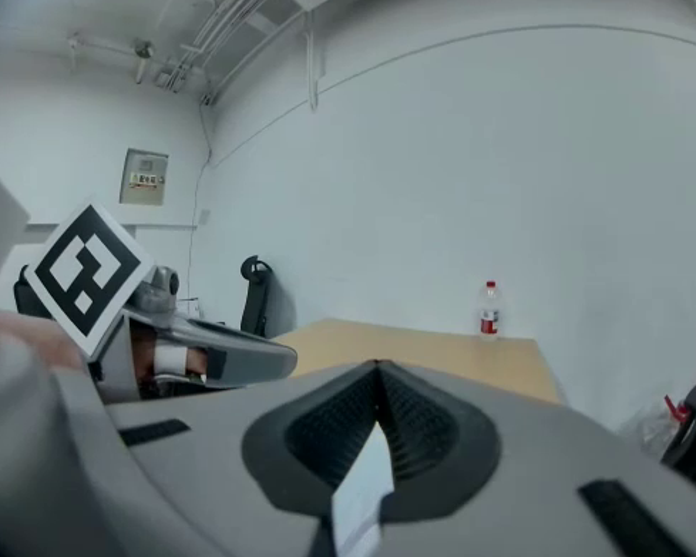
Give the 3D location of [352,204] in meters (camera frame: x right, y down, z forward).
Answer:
(0.016, -0.363, 1.015)

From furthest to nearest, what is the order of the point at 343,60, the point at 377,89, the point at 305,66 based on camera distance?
the point at 305,66, the point at 343,60, the point at 377,89

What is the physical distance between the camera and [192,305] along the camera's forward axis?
82.69 inches

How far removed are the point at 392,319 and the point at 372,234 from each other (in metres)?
0.408

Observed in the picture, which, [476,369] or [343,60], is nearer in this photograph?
[476,369]

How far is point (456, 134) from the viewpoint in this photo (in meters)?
0.682

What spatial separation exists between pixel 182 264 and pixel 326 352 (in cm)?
217.4

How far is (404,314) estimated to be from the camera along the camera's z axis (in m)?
0.929

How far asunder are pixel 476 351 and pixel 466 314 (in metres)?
0.172

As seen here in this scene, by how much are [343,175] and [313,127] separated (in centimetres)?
43.8

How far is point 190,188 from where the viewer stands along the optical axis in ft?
6.512

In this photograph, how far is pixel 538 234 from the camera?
1.868 ft

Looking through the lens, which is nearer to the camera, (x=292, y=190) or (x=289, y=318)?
(x=292, y=190)

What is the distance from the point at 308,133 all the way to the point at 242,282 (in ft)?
4.089

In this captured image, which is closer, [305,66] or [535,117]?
[535,117]

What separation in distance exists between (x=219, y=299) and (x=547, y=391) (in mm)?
2448

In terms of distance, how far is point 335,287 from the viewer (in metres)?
1.142

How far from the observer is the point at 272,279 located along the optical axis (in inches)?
57.86

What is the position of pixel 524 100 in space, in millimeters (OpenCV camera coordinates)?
(669, -688, 489)

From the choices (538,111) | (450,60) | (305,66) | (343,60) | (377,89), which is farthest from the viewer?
(305,66)

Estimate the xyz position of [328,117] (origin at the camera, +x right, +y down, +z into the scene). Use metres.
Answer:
(-0.144, -0.923, 1.050)

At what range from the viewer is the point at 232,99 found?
1.768 meters

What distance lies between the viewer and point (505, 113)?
54.8 cm
